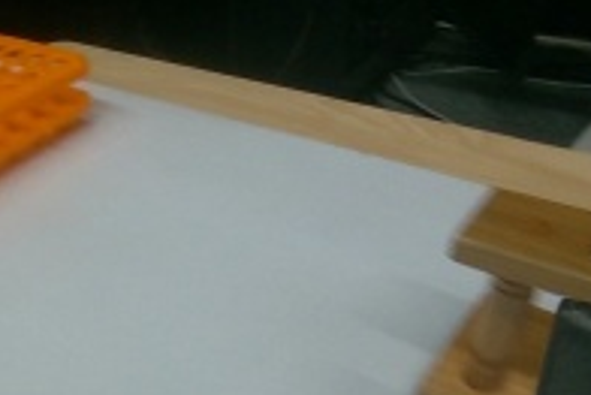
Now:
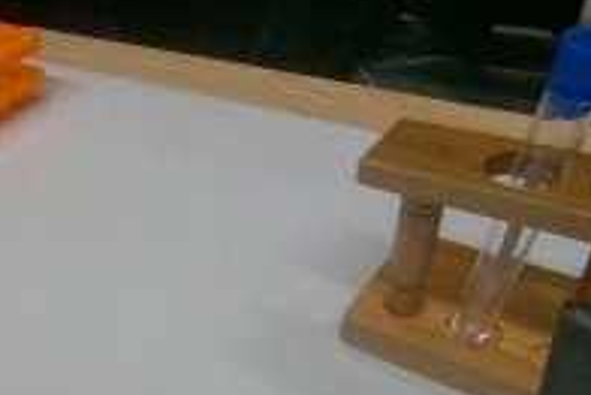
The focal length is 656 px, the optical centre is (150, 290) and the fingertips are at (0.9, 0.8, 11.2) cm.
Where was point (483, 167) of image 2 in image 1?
out of view
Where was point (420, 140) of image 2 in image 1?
[520, 216]
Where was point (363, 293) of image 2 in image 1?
[439, 361]
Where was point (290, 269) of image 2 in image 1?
[355, 325]
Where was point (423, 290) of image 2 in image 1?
[507, 365]
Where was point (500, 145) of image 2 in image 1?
out of view
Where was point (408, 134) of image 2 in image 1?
[507, 208]
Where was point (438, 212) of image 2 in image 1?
[530, 290]
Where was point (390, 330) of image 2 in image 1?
out of view
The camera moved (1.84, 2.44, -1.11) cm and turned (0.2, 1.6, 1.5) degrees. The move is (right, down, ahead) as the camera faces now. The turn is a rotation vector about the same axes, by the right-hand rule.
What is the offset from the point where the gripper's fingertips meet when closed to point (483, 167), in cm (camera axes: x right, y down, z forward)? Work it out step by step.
Match in image 1: out of view, so can't triangulate
Depth by eye ≈ 20.2 cm
Right of the camera = (x − centre x) × depth ÷ focal length = (483 − 150) × 20.2 ÷ 656 = 10.3 cm
Down from the camera = (y − centre y) × depth ÷ focal length = (167 − 290) × 20.2 ÷ 656 = -3.8 cm
From the fingertips = (right, down, depth) − fingertips = (10.3, -3.8, 20.2) − (0.9, 0.8, 11.2) = (9.4, -4.6, 9.0) cm
Would closing now pinch that exact spot? no
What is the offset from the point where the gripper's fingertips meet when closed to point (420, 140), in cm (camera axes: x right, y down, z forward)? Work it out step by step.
Match in image 1: (520, 216)
Lens distortion: small
Corrected for the turn = (520, 216) rotated by (-0.2, -1.6, -1.5) degrees = (494, 210)
Shift in x = 494 − 420 = 74 px
Pixels from centre = 494 − 150 = 344 px
Depth = (focal length × move right − pixels from centre × move ahead) ÷ shift = (656 × 1.84 − 344 × (-1.11)) ÷ 74 = (1207.04 − (-381.84)) ÷ 74 = 1588.88 ÷ 74 = 21.5 cm
Right of the camera = (x − centre x) × depth ÷ focal length = (420 − 150) × 21.5 ÷ 656 = 8.8 cm
Down from the camera = (y − centre y) × depth ÷ focal length = (140 − 290) × 21.5 ÷ 656 = -4.9 cm
From the fingertips = (right, down, depth) − fingertips = (8.8, -4.9, 21.5) − (0.9, 0.8, 11.2) = (7.9, -5.7, 10.3) cm
Would closing now pinch that exact spot? no
